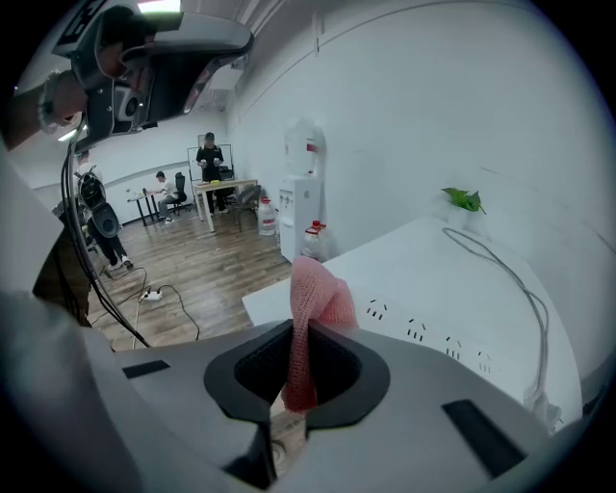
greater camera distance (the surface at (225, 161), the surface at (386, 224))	the surface at (225, 161)
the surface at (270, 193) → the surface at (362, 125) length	161cm
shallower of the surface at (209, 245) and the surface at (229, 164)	the surface at (209, 245)
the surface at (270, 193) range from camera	210cm
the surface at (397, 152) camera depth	68cm
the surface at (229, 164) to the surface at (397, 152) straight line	449cm
